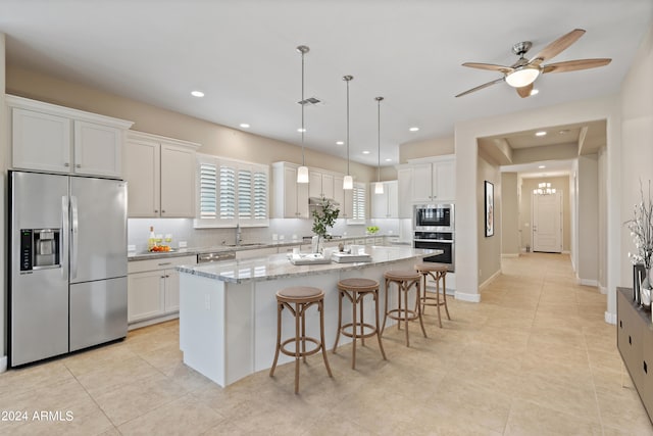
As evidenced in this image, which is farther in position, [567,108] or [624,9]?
[567,108]

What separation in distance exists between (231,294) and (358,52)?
2.53 m

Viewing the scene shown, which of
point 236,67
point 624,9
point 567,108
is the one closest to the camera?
point 624,9

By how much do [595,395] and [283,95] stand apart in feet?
14.1

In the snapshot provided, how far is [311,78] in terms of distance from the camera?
3.59 metres

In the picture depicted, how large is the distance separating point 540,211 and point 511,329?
10209 mm

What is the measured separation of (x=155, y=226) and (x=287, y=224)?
2568 millimetres

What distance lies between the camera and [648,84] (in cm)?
285

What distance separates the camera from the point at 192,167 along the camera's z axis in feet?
15.4

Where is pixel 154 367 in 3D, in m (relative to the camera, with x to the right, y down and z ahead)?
(-1.61, 1.39, 2.94)

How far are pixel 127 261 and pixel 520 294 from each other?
20.4ft

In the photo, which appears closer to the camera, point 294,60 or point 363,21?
point 363,21

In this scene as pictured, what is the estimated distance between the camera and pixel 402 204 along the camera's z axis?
660 centimetres

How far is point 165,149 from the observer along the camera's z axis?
4.40 m

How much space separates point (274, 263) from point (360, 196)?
571cm

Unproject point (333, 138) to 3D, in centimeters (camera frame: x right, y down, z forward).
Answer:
(13, -157, 621)

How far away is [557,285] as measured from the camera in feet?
21.1

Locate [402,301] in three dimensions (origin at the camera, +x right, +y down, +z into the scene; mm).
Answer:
(1001, 1102, 4148)

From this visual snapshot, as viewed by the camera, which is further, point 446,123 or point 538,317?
point 446,123

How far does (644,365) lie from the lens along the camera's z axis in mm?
2037

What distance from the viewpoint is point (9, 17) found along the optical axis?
255cm

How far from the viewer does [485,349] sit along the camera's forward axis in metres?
3.32

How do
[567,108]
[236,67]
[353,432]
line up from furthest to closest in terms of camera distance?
[567,108], [236,67], [353,432]
